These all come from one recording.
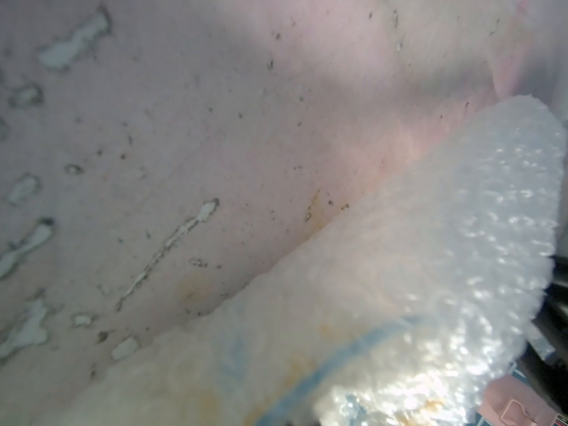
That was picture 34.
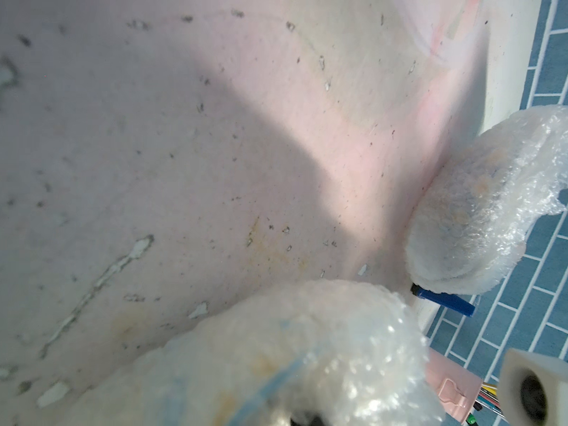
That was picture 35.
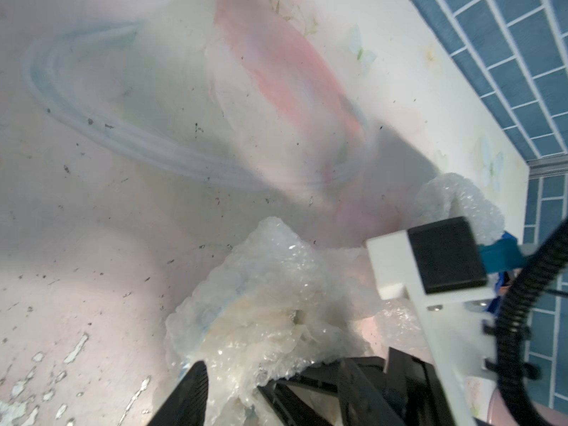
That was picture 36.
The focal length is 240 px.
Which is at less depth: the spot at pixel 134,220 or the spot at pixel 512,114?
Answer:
the spot at pixel 134,220
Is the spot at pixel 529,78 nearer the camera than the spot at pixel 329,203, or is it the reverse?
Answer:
the spot at pixel 329,203
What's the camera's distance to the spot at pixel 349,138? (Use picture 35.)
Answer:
13.3 cm
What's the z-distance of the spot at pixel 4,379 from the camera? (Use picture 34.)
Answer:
5.6 cm
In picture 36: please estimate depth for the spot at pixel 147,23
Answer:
15.7 cm
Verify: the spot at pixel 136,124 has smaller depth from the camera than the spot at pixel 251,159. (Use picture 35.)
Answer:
yes
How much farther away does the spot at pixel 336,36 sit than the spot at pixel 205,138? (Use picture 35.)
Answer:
2.7 cm
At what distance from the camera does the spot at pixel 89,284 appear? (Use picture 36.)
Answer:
13.3 cm
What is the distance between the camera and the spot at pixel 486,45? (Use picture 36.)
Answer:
39.4 cm
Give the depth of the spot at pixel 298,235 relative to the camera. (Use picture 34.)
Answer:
9.9 cm
